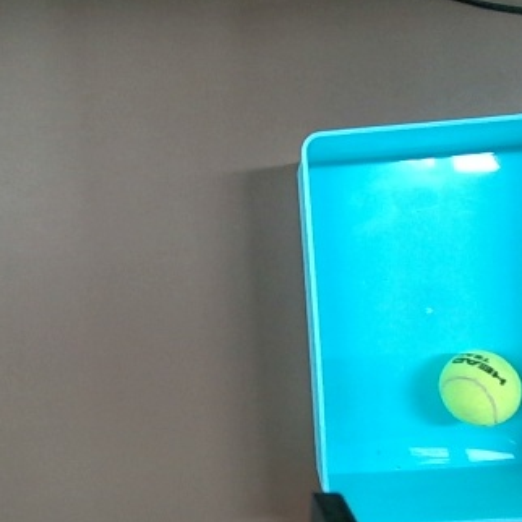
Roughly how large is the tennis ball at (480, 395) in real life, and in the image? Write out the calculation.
Real size ≈ 6.2 cm
Endpoints: (480, 352), (480, 425)
Size in the image = 425 - 352 = 73 px
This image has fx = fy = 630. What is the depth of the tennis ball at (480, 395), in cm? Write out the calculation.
Depth = focal length · real size / size in the image = 630 · 6.2 / 73 = 53.5 cm
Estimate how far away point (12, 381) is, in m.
0.62
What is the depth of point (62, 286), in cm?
60.8
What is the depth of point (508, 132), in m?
0.52
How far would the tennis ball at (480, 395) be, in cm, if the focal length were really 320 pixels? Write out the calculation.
Depth = focal length · real size / size in the image = 320 · 6.2 / 73 = 27.2 cm
